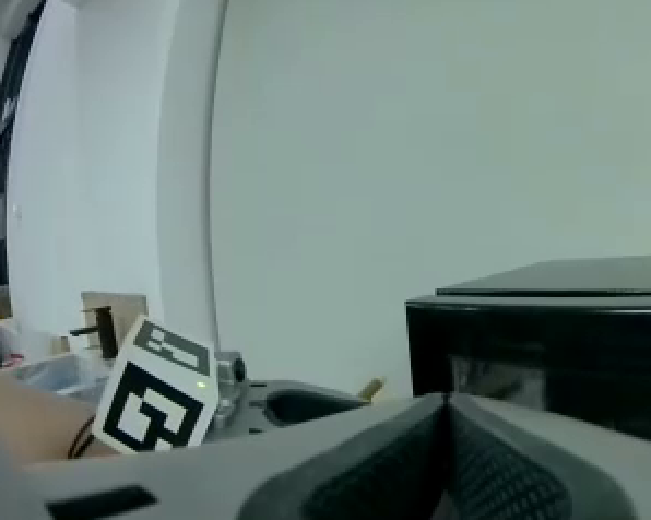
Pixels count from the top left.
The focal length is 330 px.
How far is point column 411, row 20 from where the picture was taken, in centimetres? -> 82.0 cm
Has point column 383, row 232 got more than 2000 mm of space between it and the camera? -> no
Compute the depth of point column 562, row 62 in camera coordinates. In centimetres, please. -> 61.4 cm
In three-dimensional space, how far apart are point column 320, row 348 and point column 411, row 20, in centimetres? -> 102.7 cm
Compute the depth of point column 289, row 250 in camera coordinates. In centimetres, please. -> 106.0 cm
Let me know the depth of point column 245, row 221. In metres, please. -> 1.146 m
